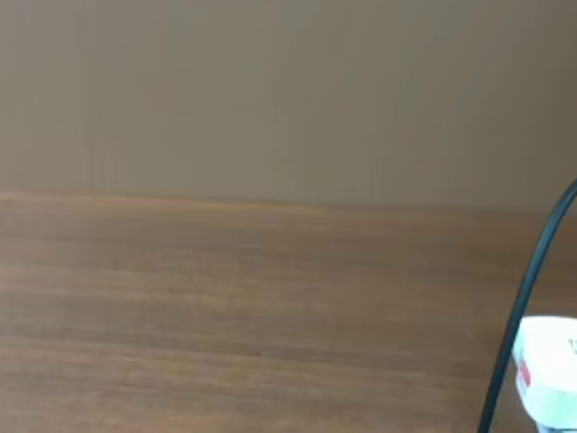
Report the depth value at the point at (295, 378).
Somewhere near 40.8 cm.
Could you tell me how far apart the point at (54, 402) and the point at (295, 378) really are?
Around 14.0 cm, point to point.
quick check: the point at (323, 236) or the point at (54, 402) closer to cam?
The point at (54, 402).
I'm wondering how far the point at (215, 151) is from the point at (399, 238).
That's roughly 18.4 cm.
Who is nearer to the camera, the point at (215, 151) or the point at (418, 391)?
The point at (418, 391) is nearer.
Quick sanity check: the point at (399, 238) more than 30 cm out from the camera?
yep
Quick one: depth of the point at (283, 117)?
I'd estimate 61.2 cm.
